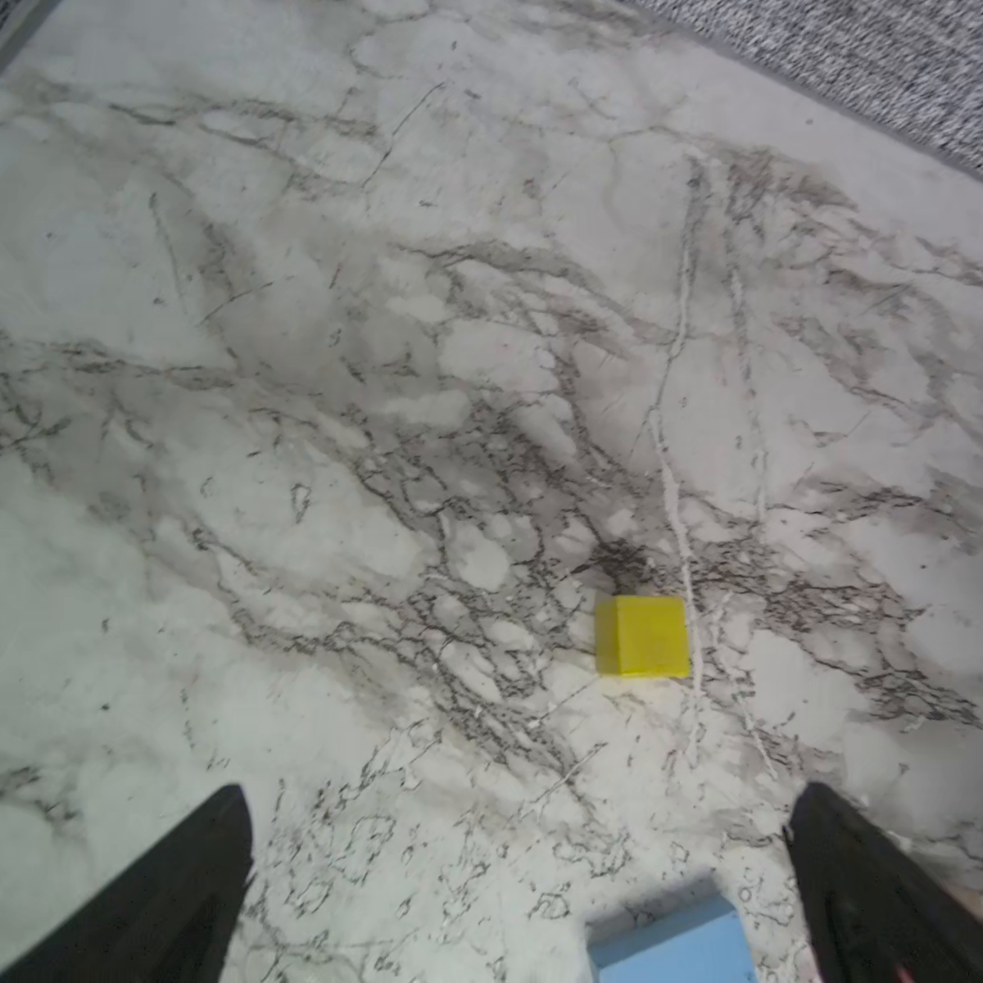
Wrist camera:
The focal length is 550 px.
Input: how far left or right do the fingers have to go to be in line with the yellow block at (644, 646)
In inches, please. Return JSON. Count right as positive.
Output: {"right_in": 2}
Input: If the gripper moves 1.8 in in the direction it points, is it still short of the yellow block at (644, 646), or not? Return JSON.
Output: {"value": true}
